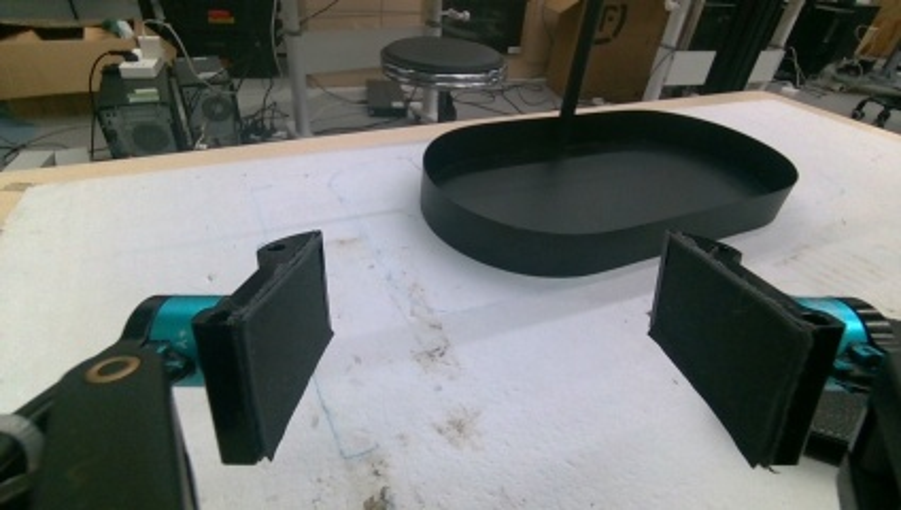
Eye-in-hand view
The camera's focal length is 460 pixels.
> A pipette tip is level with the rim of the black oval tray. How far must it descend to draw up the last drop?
approximately 29 millimetres
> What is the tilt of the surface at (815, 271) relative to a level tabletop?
approximately 0°
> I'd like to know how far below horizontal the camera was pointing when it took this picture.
approximately 36°
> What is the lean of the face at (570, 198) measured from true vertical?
approximately 88°
